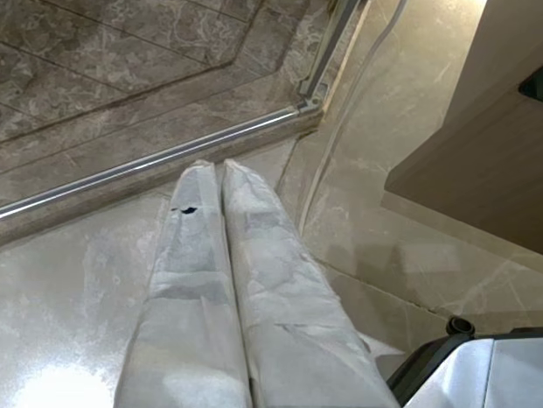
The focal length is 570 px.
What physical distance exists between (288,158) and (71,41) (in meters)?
0.283

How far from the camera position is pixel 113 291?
0.570 metres

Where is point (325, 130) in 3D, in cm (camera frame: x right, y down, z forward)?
(5.7, -8.5, 68.0)

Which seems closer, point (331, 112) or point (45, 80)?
point (45, 80)

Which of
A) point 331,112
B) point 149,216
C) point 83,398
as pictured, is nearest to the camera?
point 83,398

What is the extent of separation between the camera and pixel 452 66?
748mm

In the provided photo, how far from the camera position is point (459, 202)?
0.456 meters

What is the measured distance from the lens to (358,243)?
64.9 cm

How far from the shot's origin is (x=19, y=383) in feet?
1.715

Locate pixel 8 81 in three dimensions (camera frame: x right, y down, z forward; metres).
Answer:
(-0.295, -0.138, 0.598)

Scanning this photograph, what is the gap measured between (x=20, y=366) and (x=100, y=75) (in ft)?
1.071

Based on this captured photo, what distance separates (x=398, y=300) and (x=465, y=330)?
0.148m

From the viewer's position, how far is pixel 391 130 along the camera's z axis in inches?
27.63

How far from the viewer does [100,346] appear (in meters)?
0.551

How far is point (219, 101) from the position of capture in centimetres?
64.2

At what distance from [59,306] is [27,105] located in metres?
0.226

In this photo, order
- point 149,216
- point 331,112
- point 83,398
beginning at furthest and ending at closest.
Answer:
point 331,112
point 149,216
point 83,398

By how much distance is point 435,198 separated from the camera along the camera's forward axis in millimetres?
461

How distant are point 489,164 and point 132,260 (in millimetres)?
352

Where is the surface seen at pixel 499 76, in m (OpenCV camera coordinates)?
(0.117, -0.067, 0.326)

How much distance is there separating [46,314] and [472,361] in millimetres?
385

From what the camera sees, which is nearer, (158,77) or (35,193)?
(35,193)

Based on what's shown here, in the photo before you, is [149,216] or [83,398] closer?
[83,398]
